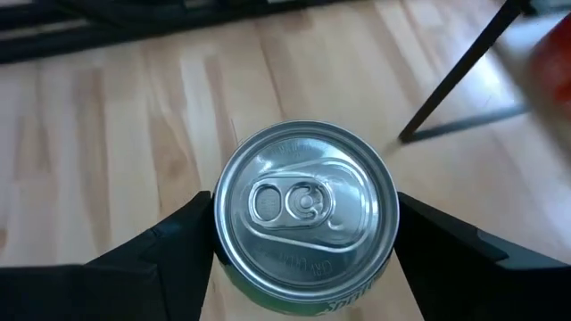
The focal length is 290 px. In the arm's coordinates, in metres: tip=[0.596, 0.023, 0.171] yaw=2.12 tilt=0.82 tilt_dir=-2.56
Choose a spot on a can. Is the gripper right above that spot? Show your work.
Can: at (306, 201)
Where the gripper would land: (311, 207)
Error right in the picture: about -0.003 m
Error up in the picture: about -0.005 m (measured in the arm's xy plane; from this camera angle, the point appears above the landing spot)
Picture right, in the arm's axes = (cos(yaw), sin(yaw)) = (cos(2.12), sin(2.12)) = (-0.522, 0.853)
Picture up, in the arm's axes = (-sin(yaw), cos(yaw)) = (-0.853, -0.522)
Move = error right * picture right + error up * picture up = -0.003 * (-0.522, 0.853) + (-0.005) * (-0.853, -0.522) = (0.006, 0.000) m
New position = tip + move = (0.596, 0.023) + (0.006, 0.000) = (0.602, 0.023) m
Length of the move = sqrt(0.006^2 + 0.000^2) = 0.006 m
Lined up (within 0.02 m)? 0.006 < 0.02, so yes
